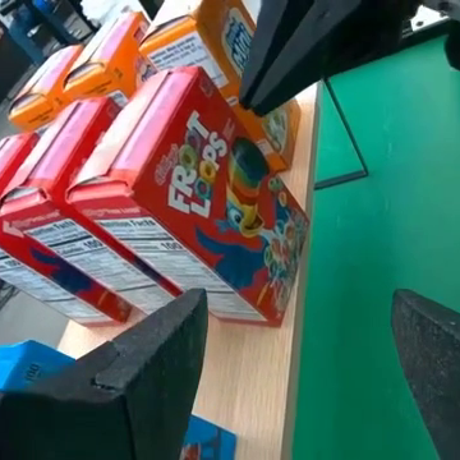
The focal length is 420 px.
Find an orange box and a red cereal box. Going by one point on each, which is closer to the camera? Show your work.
Orange box: pixel (201, 31), depth: about 22.6 cm
Red cereal box: pixel (178, 187), depth: about 16.8 cm
Compare the depths: 16.8 < 22.6
Closer to the camera: red cereal box
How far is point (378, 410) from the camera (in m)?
0.316
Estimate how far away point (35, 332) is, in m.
2.088
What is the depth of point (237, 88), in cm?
25.2
